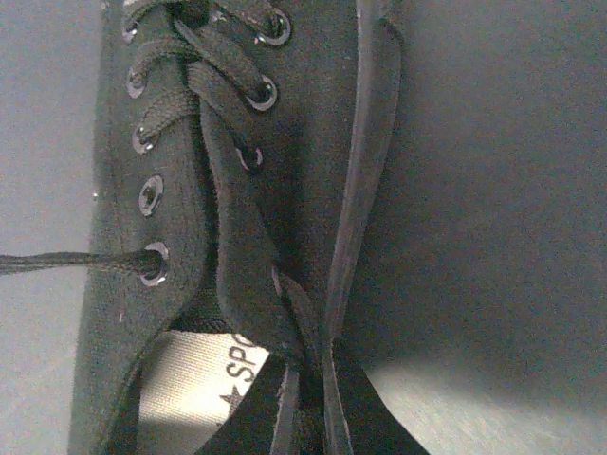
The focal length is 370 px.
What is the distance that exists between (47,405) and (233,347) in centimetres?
14.4

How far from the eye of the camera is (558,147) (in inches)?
4.05

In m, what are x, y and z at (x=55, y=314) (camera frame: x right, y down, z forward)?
(-0.115, 0.040, 0.172)

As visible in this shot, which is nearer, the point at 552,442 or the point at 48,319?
the point at 552,442

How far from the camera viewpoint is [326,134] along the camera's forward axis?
0.317ft

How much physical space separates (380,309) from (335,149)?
55mm

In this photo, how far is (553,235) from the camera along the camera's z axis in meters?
0.104

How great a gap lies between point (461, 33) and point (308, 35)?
4.9cm

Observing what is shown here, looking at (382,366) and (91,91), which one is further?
(91,91)

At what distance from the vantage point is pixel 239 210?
0.081 meters

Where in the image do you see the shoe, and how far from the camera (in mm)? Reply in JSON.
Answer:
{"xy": [237, 142], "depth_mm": 90}

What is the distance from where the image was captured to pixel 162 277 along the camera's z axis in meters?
0.084

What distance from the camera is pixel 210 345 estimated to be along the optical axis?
91mm

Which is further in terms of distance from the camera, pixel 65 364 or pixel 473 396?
pixel 65 364

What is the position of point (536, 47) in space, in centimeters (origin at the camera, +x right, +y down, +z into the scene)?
(6.7, -5.1, 10.4)

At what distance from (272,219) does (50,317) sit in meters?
0.142

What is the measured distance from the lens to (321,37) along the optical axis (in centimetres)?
9.7

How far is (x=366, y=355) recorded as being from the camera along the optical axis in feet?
0.401
